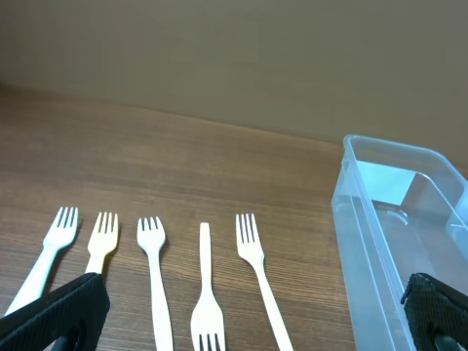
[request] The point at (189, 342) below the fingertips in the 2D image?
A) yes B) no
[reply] A
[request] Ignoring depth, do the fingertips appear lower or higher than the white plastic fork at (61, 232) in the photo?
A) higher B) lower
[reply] B
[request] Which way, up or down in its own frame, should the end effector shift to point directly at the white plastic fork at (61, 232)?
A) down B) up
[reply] A
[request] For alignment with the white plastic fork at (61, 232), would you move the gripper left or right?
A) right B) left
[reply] B
